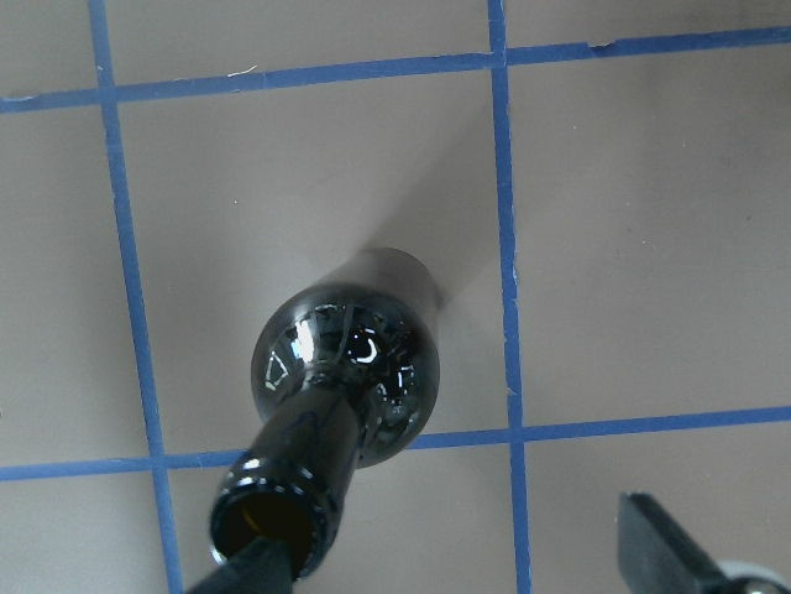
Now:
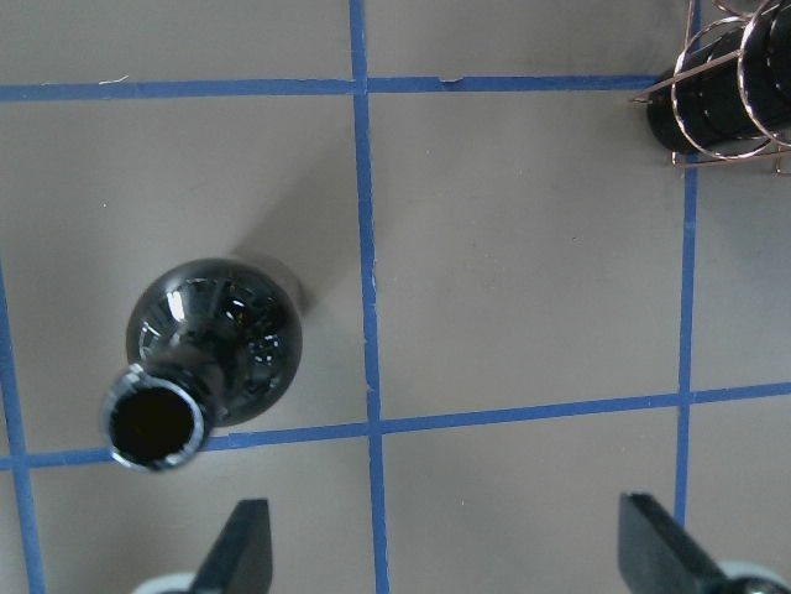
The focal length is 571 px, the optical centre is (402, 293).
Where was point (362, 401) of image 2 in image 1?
[503, 406]
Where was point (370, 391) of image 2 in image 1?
[511, 395]
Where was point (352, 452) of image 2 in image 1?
[492, 460]
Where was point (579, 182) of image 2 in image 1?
[754, 153]
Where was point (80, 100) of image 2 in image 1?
[210, 94]
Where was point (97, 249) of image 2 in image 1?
[228, 247]
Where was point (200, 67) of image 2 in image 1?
[328, 51]
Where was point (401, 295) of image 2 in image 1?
[545, 288]
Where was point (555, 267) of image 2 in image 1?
[725, 254]
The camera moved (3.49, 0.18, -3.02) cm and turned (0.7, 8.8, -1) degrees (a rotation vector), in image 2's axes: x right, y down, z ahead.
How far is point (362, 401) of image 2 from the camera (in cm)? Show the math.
In image 1: (503, 406)
Lens distortion: small
With the camera's turn undone = (503, 406) rotated by (-0.7, -8.8, 1) degrees = (412, 413)
Parallax in x = 412 - 362 = 50 px
Pixels from centre = 412 - 402 = 10 px
Depth = (focal length * move right - pixels from centre * move ahead) / parallax = (571 * 3.49 - 10 * (-3.02)) / 50 = (1992.79 - (-30.2)) / 50 = 2022.99 / 50 = 40.5 cm
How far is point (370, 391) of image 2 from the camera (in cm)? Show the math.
In image 1: (511, 395)
Lens distortion: small
With the camera's turn undone = (511, 395) rotated by (-0.7, -8.8, 1) degrees = (420, 402)
Parallax in x = 420 - 370 = 50 px
Pixels from centre = 420 - 402 = 18 px
Depth = (focal length * move right - pixels from centre * move ahead) / parallax = (571 * 3.49 - 18 * (-3.02)) / 50 = (1992.79 - (-54.36)) / 50 = 2047.15 / 50 = 40.9 cm
